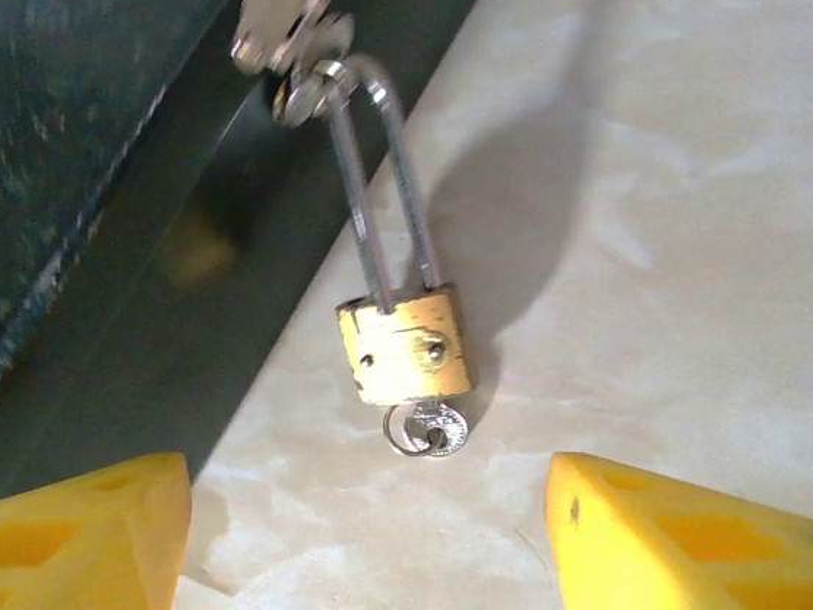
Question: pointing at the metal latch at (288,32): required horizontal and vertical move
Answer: 13 mm left and 66 mm up

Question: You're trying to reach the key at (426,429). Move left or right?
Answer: Right

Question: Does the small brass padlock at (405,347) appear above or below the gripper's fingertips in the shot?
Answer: Above

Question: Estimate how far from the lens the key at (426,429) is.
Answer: 146 mm

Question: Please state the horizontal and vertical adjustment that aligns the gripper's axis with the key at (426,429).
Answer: 15 mm right and 29 mm down

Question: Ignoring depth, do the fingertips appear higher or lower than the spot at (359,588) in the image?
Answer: Higher

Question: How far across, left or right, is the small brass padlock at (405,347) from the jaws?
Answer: 9 mm right

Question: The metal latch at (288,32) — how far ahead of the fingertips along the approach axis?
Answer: 35 mm

